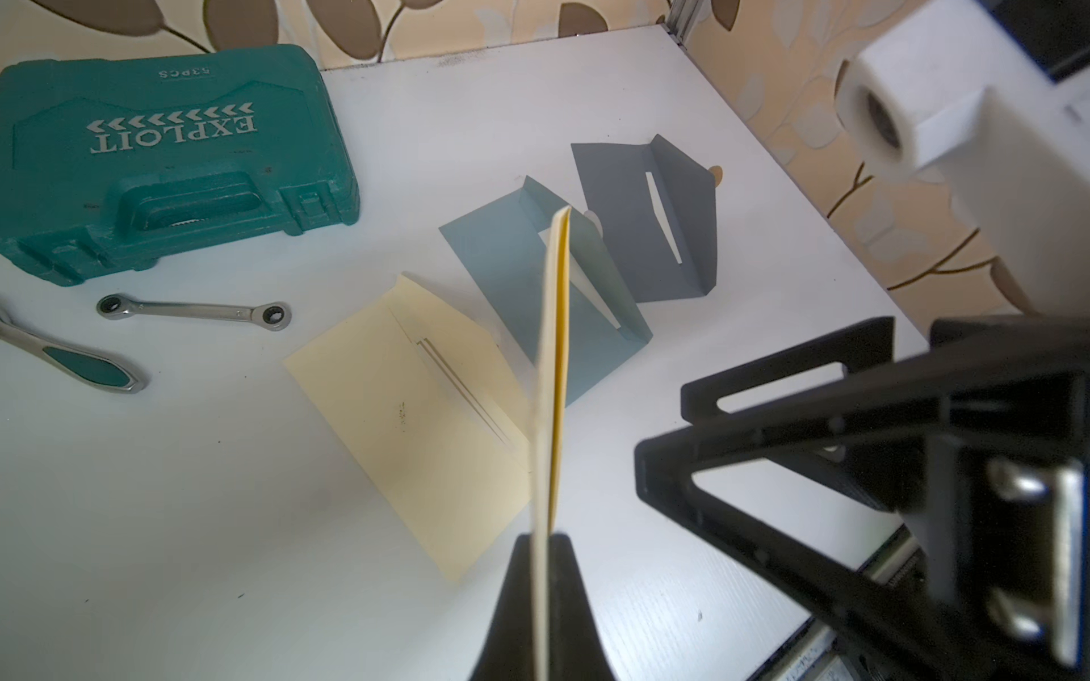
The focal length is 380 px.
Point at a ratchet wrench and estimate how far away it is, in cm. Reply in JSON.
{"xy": [115, 306], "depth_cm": 30.9}
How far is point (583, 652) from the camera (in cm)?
6.0
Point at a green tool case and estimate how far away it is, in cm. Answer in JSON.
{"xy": [168, 154], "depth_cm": 31.2}
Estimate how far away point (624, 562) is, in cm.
30.2
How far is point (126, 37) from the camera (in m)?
0.38
